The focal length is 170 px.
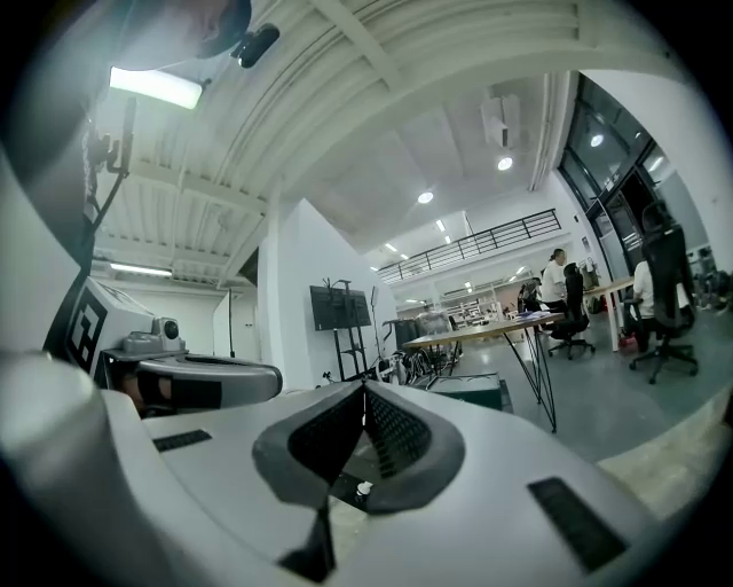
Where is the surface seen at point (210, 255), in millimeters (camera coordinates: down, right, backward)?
(-749, -2779, -2434)

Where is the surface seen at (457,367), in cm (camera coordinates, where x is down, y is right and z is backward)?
(124.5, 161.8, -273.6)

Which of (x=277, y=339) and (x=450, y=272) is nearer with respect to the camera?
(x=277, y=339)

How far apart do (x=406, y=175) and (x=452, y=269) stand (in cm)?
355.6

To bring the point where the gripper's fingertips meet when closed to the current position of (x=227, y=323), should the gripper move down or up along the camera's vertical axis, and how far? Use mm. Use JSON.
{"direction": "down", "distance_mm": 193}

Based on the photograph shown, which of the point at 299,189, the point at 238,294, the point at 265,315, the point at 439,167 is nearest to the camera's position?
the point at 299,189

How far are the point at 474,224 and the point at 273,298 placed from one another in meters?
7.170

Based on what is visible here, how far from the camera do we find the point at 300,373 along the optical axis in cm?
130.8

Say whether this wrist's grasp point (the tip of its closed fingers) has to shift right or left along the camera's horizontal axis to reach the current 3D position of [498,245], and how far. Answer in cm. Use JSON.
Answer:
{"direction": "right", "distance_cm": 467.1}

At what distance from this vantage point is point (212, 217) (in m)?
1.720

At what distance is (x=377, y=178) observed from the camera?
4860 millimetres

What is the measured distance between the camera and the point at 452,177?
16.291 feet

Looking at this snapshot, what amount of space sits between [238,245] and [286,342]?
1.970m

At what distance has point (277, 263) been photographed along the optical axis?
1.375m

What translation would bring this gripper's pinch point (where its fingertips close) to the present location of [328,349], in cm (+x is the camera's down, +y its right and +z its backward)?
(74.9, -57.5, -246.9)

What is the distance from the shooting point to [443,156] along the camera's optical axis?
4.199 metres

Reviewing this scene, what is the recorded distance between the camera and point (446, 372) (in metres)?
2.586

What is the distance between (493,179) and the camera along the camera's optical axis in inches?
187.00

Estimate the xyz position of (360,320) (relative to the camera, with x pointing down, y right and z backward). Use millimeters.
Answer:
(418, -103, -3058)

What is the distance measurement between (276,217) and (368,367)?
278.1cm

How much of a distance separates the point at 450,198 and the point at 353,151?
19.810 ft

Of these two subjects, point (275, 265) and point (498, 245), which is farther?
point (498, 245)

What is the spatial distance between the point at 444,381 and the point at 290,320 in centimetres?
120.5

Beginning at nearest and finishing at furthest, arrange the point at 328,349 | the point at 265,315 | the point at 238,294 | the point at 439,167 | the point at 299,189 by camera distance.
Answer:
1. the point at 299,189
2. the point at 265,315
3. the point at 328,349
4. the point at 238,294
5. the point at 439,167

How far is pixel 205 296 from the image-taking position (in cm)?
328.5

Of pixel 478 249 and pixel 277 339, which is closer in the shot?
pixel 277 339

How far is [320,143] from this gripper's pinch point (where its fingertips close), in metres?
1.848
